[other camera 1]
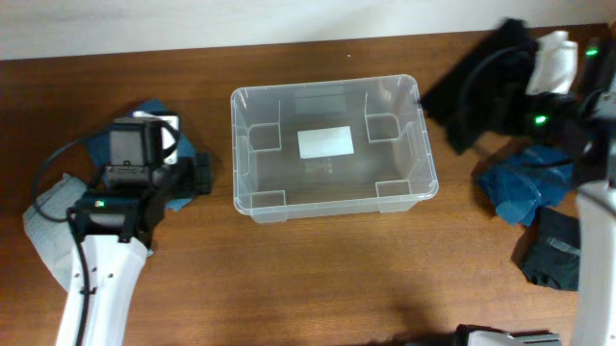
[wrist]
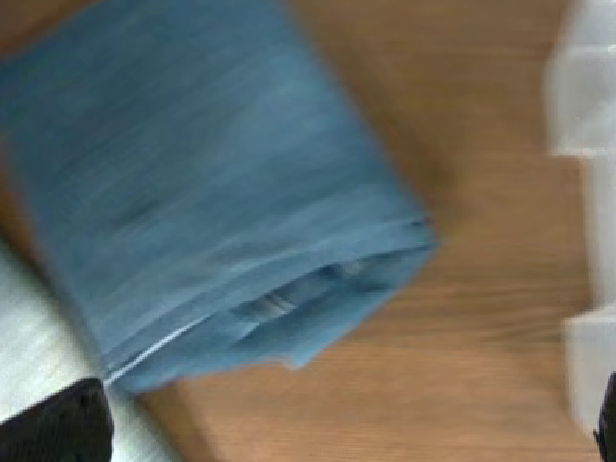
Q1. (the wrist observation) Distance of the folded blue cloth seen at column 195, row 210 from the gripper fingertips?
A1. 20.0 centimeters

